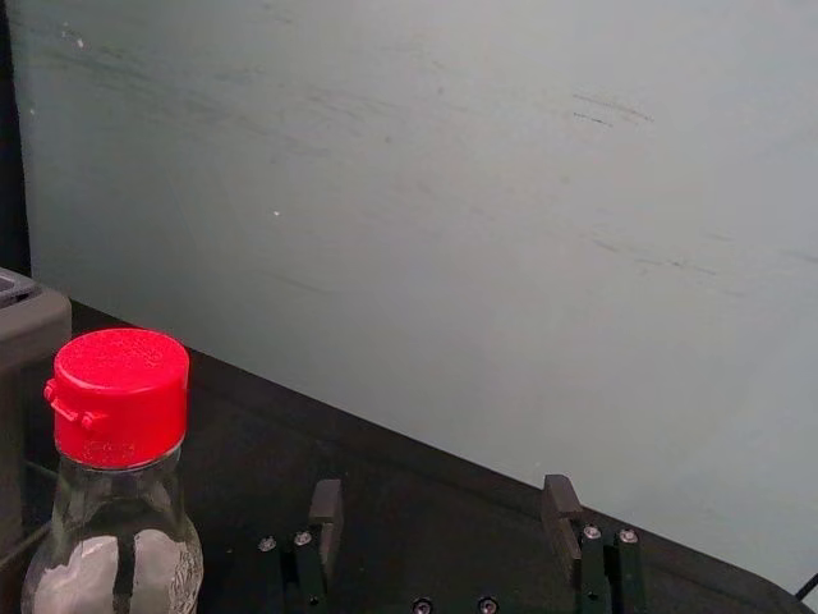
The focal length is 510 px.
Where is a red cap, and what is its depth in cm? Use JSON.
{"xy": [118, 389], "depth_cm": 10.9}
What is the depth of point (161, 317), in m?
0.789
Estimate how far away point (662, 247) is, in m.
0.568
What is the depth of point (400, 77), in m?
0.578
